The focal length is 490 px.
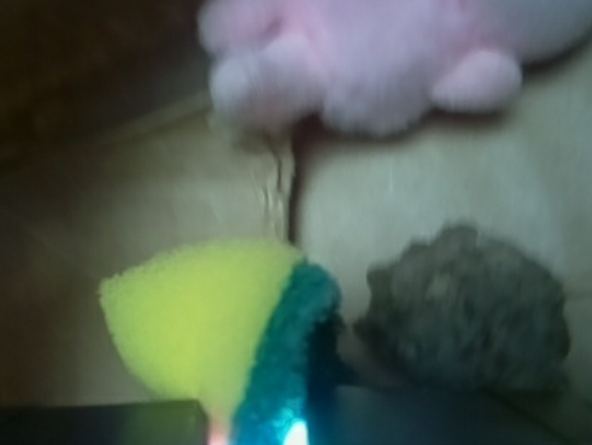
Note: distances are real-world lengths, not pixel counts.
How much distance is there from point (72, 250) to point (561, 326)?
0.108 metres

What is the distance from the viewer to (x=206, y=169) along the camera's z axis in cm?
11.3

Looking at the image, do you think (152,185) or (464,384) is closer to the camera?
(464,384)

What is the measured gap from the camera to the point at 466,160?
10.5 cm

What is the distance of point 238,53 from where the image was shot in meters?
0.085

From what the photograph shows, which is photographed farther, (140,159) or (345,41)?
(140,159)

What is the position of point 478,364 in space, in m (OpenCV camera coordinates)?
(0.028, 0.022, 0.075)

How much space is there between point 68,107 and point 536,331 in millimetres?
115

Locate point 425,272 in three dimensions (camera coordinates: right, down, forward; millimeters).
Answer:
(22, 8, 84)

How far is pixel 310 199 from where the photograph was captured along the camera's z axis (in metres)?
0.110

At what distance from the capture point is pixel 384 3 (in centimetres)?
8.5

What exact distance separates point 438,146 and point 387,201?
0.016 meters

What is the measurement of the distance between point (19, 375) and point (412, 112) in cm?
11.6

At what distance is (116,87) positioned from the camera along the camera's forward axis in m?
0.119

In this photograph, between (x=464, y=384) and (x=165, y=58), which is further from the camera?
(x=165, y=58)

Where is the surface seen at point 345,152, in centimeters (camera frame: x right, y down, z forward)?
(1.1, -1.5, 11.0)

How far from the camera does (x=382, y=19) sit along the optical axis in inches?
3.38

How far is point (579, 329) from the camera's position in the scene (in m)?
0.097

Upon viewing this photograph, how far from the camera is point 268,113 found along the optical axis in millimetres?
87

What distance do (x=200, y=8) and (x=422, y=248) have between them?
0.074 m

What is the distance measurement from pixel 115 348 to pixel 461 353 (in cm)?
8.0
